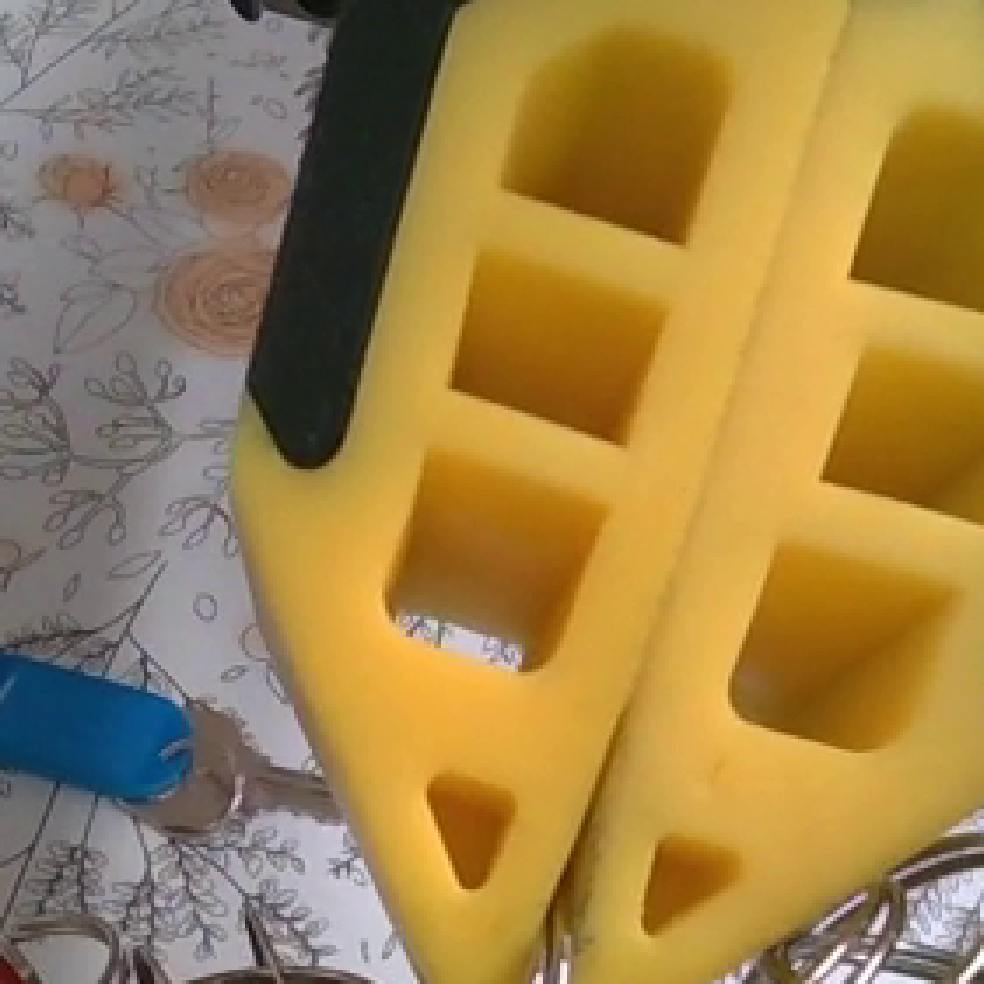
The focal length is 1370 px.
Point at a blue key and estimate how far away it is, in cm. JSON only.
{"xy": [92, 733], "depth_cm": 24.3}
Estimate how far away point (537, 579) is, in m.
0.084
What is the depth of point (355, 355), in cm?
7.5
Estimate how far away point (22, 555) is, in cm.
27.0
